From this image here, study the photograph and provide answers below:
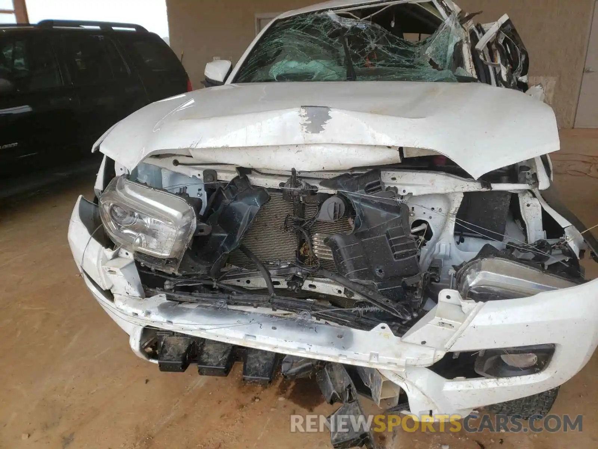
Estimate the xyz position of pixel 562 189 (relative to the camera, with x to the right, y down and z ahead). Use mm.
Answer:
(2810, -369, 4594)

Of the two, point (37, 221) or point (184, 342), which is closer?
point (184, 342)

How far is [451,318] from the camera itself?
1.36 meters

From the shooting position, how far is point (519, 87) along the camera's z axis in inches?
148

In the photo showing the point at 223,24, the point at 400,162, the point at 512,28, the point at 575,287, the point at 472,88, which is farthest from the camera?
the point at 223,24

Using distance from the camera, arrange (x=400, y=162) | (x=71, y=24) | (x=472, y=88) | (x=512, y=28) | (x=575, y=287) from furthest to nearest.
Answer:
(x=71, y=24)
(x=512, y=28)
(x=472, y=88)
(x=400, y=162)
(x=575, y=287)

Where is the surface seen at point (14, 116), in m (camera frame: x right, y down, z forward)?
(-2.46, -0.94, 3.72)

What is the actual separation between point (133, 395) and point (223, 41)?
8.34 metres

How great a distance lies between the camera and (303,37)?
112 inches

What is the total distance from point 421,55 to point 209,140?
5.45 ft

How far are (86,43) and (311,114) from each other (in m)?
3.96

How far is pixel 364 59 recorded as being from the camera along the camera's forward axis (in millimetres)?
2637

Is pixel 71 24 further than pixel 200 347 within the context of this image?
Yes

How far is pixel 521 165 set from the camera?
5.69 ft

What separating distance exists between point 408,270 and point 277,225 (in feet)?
1.92

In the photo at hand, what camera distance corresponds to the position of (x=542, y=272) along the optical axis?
4.75ft

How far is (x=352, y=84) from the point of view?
2277 mm

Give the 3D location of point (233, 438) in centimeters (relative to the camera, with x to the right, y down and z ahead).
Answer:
(-28, 91, 183)

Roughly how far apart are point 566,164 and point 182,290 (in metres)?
5.61

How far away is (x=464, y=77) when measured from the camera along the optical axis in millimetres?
2385

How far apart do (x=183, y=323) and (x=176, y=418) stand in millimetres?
659

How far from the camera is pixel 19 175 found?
390 cm

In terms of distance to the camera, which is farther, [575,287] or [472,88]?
[472,88]
